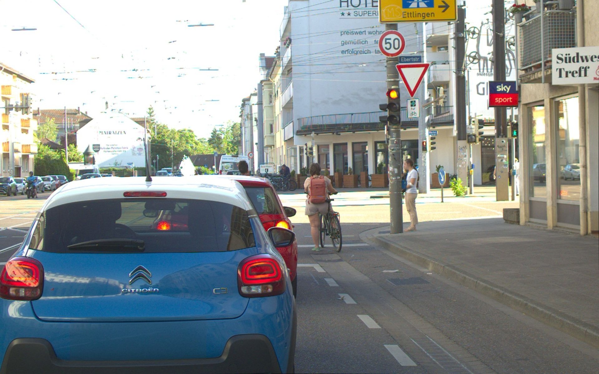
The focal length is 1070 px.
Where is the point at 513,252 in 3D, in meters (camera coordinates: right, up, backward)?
(3.38, -1.08, -16.79)

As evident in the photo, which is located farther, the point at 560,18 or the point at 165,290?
the point at 560,18

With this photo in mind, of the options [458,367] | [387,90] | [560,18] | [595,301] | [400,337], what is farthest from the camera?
[387,90]

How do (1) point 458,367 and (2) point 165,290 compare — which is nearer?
(2) point 165,290

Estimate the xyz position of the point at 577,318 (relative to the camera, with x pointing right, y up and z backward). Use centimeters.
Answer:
(262, -126, -999)

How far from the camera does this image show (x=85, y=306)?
5562 millimetres

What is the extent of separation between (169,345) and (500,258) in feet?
36.5

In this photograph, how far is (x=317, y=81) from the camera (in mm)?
74082

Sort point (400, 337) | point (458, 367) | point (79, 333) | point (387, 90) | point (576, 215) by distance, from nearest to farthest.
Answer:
point (79, 333)
point (458, 367)
point (400, 337)
point (576, 215)
point (387, 90)

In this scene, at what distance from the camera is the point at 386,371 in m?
8.29

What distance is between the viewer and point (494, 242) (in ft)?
61.9

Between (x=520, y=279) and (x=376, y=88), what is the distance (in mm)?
61428

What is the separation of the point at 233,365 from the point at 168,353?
0.34 m

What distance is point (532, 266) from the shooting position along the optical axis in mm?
14695

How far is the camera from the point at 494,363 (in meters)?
8.37

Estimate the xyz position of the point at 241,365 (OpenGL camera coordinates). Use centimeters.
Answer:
(-29, -94, -554)

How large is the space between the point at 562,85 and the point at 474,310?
24.2 ft

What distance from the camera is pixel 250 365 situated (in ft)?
18.3

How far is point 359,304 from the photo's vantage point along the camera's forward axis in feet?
40.5

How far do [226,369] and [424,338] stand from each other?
183 inches

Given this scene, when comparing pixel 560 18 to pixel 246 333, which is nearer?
pixel 246 333

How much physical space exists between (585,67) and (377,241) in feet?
22.1

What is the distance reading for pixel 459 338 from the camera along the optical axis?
32.2 feet
